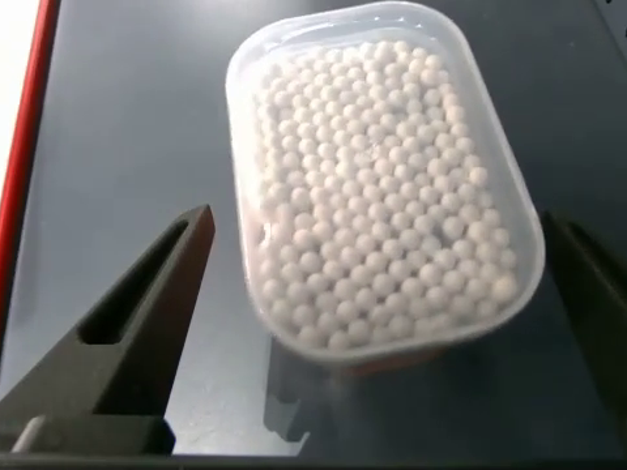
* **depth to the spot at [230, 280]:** 6.7 in
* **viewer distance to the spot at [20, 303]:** 7.0 in
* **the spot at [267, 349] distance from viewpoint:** 6.2 in
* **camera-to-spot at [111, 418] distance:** 2.6 in
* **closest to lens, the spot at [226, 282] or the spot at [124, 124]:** the spot at [226, 282]
